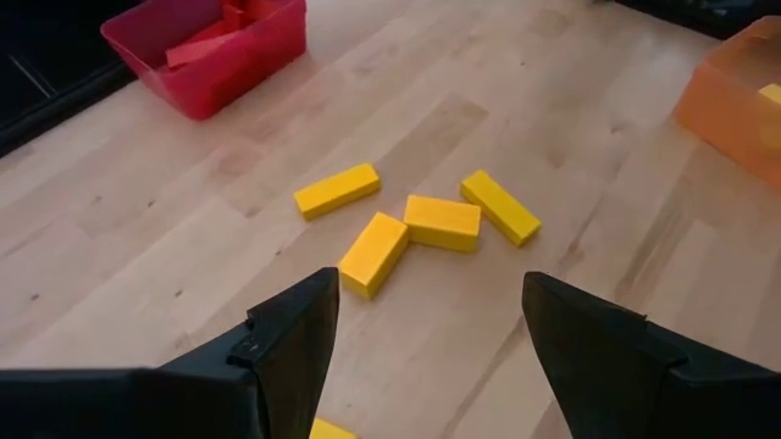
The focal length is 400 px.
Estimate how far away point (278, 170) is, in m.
0.383
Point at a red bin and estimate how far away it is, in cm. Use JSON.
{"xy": [199, 87], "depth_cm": 39.0}
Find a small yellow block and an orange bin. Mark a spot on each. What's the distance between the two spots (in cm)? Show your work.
Small yellow block: at (443, 221), depth ≈ 31.6 cm
Orange bin: at (727, 109), depth ≈ 36.2 cm
Gap across the image ≈ 28.9 cm
Depth gap = 36.2 - 31.6 = 4.6 cm
Total distance = sqrt(gap across the image^2 + depth gap^2) = sqrt(28.9^2 + 4.6^2) = 29.3 cm
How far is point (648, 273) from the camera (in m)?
0.322
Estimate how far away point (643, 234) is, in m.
0.341
